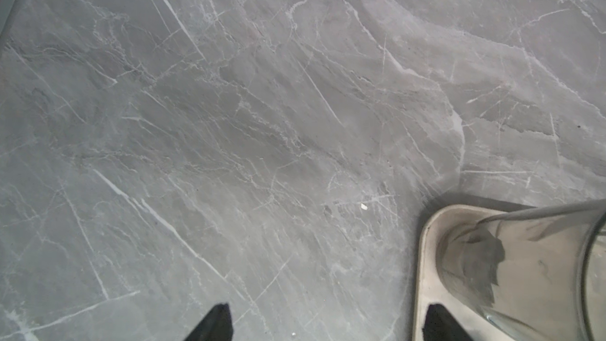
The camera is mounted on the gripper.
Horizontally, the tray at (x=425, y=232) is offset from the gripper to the right.
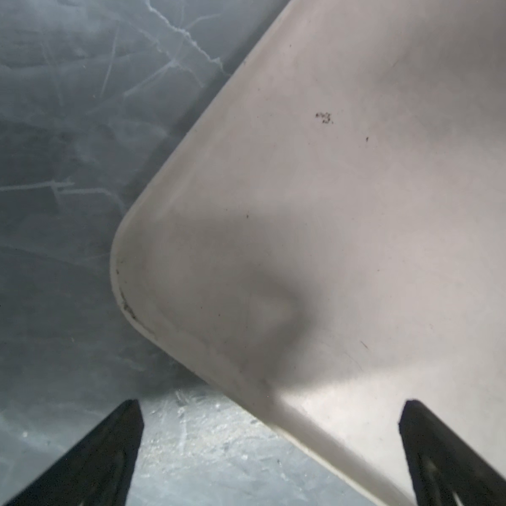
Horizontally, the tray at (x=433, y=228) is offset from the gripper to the right.
